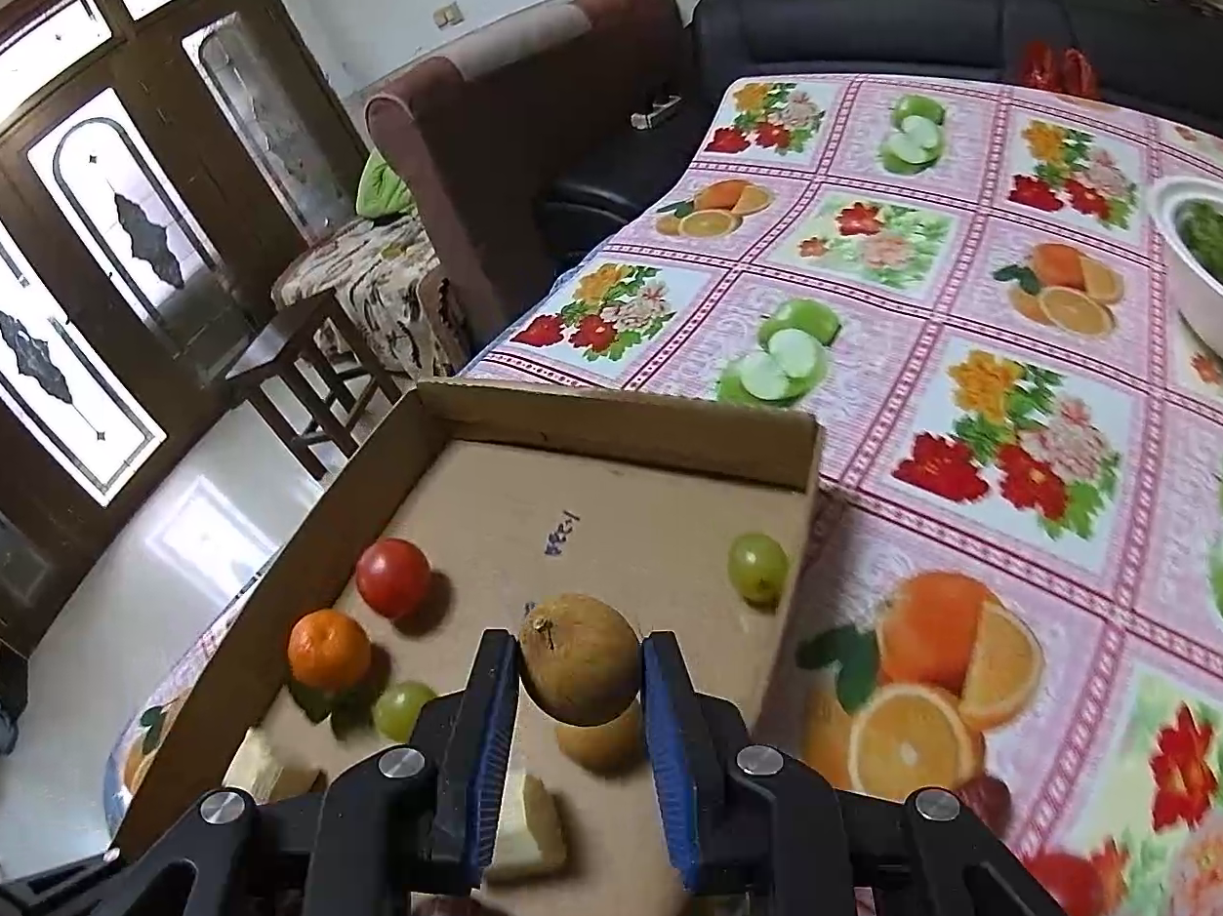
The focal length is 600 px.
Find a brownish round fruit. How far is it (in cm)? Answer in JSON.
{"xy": [577, 643], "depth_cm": 11.4}
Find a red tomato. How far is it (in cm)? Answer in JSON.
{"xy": [392, 577], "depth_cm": 23.1}
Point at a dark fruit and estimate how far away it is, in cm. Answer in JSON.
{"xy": [989, 797], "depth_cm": 12.1}
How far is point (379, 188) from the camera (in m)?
2.190
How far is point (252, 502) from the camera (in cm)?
205.3
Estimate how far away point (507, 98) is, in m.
1.120
